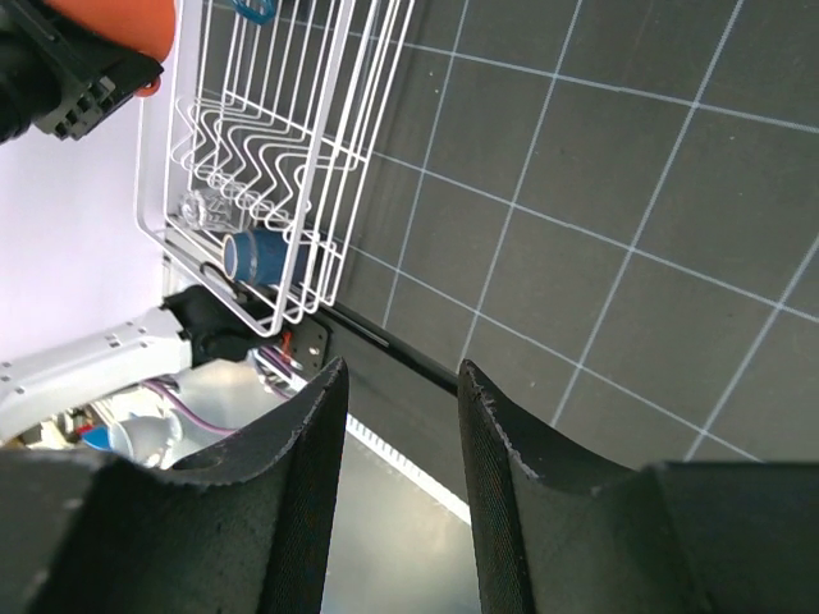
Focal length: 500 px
The smaller blue mug at (254, 255): left or right of the hand? left
Robot self-check: advance 40 cm in gripper direction; still short of the smaller blue mug at (254, 255)? (Y/N) N
